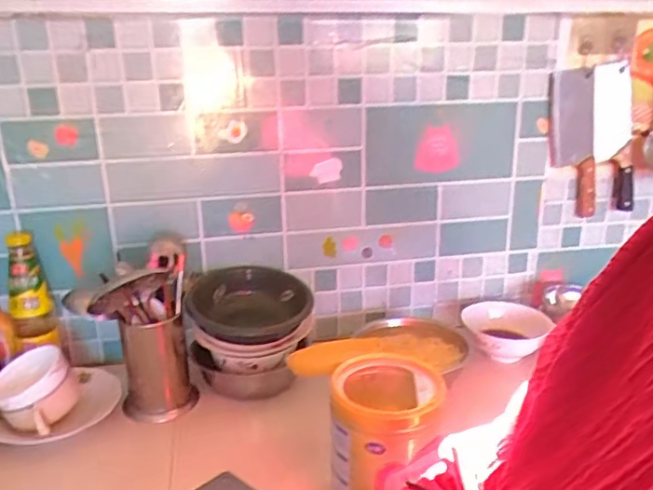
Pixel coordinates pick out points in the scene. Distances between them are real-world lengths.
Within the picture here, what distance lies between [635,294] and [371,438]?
41.9cm

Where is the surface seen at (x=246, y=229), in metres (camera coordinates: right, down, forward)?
(-0.136, -0.026, 0.976)

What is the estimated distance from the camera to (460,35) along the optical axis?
2.853 ft

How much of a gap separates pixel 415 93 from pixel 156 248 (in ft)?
1.538

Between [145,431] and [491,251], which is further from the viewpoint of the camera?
[491,251]

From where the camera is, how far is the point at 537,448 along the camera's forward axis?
0.854 ft

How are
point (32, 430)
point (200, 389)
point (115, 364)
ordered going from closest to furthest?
point (32, 430) → point (200, 389) → point (115, 364)

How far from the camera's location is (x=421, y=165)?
0.955 metres

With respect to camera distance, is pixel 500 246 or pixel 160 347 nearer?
pixel 160 347

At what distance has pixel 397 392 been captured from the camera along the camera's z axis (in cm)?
73.7

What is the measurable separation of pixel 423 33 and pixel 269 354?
53.3 centimetres

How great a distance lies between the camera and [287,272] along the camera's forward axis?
0.991m

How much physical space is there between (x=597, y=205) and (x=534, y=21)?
356 millimetres

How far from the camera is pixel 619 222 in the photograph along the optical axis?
1.085 metres

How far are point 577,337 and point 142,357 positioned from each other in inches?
29.79

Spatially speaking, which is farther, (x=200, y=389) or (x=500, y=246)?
(x=500, y=246)

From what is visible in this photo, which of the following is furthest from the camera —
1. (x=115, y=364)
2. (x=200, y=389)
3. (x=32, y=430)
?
(x=115, y=364)

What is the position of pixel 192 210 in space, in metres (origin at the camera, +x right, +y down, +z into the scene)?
(-0.228, -0.058, 0.978)

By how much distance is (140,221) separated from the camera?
0.994m

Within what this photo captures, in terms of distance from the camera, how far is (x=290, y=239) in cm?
97.9

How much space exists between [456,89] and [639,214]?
1.511ft

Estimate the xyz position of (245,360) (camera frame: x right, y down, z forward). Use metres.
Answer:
(-0.125, 0.177, 0.885)

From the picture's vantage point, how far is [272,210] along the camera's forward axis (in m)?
0.952
